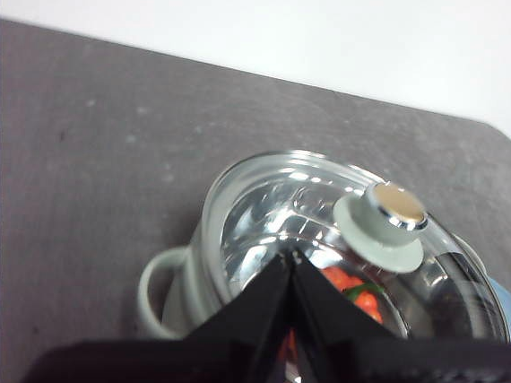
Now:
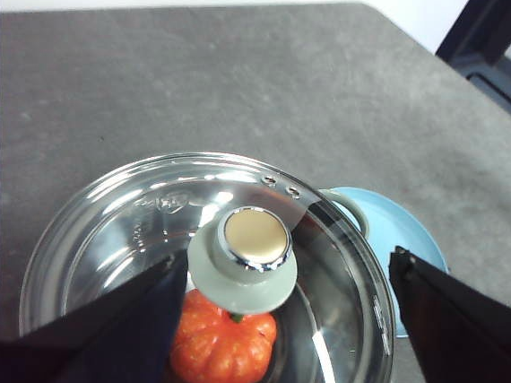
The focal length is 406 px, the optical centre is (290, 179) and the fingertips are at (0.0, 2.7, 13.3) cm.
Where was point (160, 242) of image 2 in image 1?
[292, 238]
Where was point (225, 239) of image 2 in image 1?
[374, 196]
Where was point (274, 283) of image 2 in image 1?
[402, 253]
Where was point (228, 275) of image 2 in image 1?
[368, 232]
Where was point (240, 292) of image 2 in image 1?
[375, 248]
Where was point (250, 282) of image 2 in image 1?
[384, 244]
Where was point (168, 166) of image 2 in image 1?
[311, 166]
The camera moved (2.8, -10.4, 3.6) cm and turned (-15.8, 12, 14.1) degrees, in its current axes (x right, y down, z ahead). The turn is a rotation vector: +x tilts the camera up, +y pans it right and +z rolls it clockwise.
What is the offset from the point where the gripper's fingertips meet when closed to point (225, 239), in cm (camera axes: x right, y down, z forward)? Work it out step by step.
In image 1: (374, 196)
Lens distortion: small
Without the rotation = (374, 196) rotated by (15.8, -12, -14.1) degrees = (277, 73)
Disparity in y = 73 - 239 = -166 px
Pixels from centre = 73 - 179 = -106 px
Depth = (focal length × move down - pixels from centre × move ahead) / disparity = (406 × (-10.4) - (-106) × 3.6) / (-166) = (-4222.4 - (-381.6)) / (-166) = -3840.8 / (-166) = 23.1 cm
Right of the camera = (x - centre x) × depth / focal length = (225 - 290) × 23.1 / 406 = -3.7 cm
Down from the camera = (y - centre y) × depth / focal length = (239 - 179) × 23.1 / 406 = 3.4 cm
Offset = (right, down, depth) - fingertips = (-3.7, 3.4, 23.1) - (0.0, 2.7, 13.3) = (-3.7, 0.7, 9.8) cm
Between the fingers? no
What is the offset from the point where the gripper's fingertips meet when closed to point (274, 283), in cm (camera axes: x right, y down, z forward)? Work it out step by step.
In image 1: (402, 253)
Lens distortion: small
Without the rotation = (402, 253) rotated by (15.8, -12, -14.1) degrees = (315, 122)
Disparity in y = 122 - 283 = -161 px
Pixels from centre = 122 - 179 = -57 px
Depth = (focal length × move down - pixels from centre × move ahead) / disparity = (406 × (-10.4) - (-57) × 3.6) / (-161) = (-4222.4 - (-205.2)) / (-161) = -4017.2 / (-161) = 25.0 cm
Right of the camera = (x - centre x) × depth / focal length = (274 - 290) × 25.0 / 406 = -1.0 cm
Down from the camera = (y - centre y) × depth / focal length = (283 - 179) × 25.0 / 406 = 6.4 cm
Offset = (right, down, depth) - fingertips = (-1.0, 6.4, 25.0) - (0.0, 2.7, 13.3) = (-1.0, 3.7, 11.7) cm
Between the fingers? no
